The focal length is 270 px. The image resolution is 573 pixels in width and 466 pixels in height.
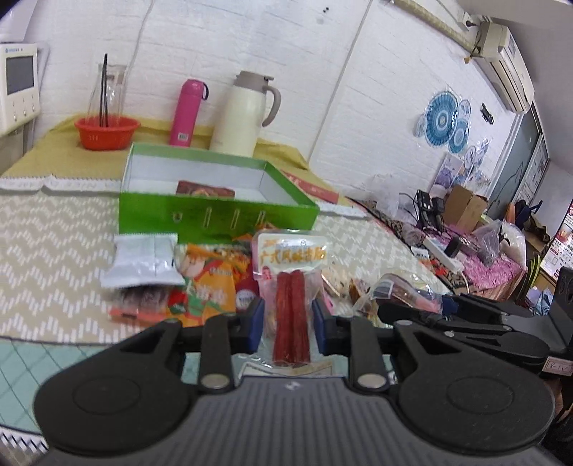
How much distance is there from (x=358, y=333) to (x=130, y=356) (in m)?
0.07

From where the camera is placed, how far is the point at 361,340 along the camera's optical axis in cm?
8.1

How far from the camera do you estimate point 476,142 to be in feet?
4.49

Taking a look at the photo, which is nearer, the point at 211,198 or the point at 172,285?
the point at 172,285

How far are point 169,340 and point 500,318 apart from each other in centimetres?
24.4

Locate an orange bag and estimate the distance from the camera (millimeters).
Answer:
(206,287), 241 millimeters

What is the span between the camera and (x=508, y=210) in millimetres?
2131

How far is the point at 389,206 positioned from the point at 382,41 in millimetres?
666

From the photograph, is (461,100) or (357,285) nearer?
(357,285)

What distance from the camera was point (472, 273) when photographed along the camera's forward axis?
2.855 feet

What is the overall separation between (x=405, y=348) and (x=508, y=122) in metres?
2.34

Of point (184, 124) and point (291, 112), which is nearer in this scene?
point (184, 124)

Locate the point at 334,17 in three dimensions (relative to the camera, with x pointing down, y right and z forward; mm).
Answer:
(-737, 131, 658)

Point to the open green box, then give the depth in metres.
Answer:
[218,215], 0.319 metres

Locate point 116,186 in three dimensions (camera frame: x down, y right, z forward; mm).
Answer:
(-88, -304, 374)

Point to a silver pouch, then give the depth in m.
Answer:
(143, 265), 0.213 m

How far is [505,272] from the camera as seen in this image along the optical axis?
1109mm

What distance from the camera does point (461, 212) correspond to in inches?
53.20

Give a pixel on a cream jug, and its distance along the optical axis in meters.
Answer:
(247, 115), 0.653 meters

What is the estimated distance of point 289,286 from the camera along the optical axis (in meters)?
0.17

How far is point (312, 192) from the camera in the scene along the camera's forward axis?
68.0 cm
